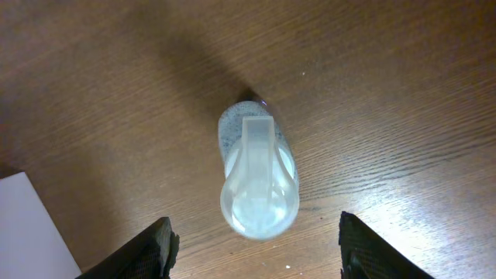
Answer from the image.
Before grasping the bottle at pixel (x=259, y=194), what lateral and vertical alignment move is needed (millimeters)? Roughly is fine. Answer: right: 6 mm, then up: 4 mm
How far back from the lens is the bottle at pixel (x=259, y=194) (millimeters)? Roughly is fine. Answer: roughly 109 mm
